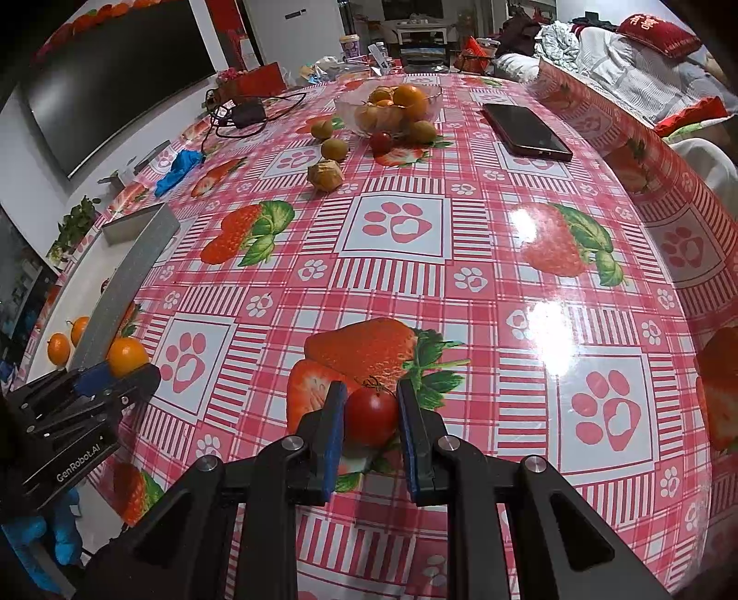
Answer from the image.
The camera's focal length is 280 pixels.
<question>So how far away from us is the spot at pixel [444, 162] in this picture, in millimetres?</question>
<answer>228 mm</answer>
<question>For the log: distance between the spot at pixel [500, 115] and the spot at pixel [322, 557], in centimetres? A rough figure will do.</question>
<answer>44 cm</answer>
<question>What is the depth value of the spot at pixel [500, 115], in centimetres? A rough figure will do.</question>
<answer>27 cm</answer>
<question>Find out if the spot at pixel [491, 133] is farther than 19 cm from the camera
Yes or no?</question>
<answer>yes</answer>
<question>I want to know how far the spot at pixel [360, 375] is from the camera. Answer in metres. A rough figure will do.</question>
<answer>0.13 m</answer>
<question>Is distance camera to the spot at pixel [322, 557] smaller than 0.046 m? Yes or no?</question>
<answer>no</answer>
